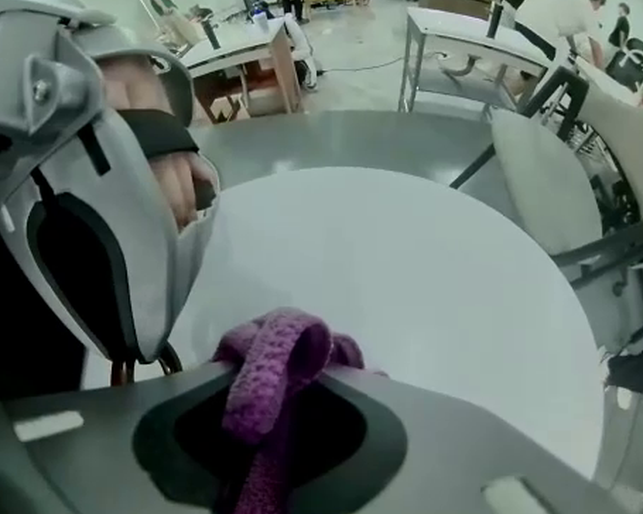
**Looking at this photo, what's the depth of the point at (341,196)? A rough figure will do.**
Maybe 157 mm.

**How far does the point at (400,372) lie from the point of view of this shot? A rough figure will do.**
119 mm, roughly.

**How far is the point at (335,208) from me, looking through this camera? A rough figure will do.**
Maybe 154 mm.

**How far off is the point at (361,212) from whoever took this picture? A rough figure will do.**
Close to 152 mm.

**ok so the point at (404,199) and the point at (250,170), which one is further away from the camera in this shot**
The point at (250,170) lies farther out.

**I'm wondering how far the point at (406,96) is from the point at (404,199). A rough figure will do.**
Just about 1706 mm.

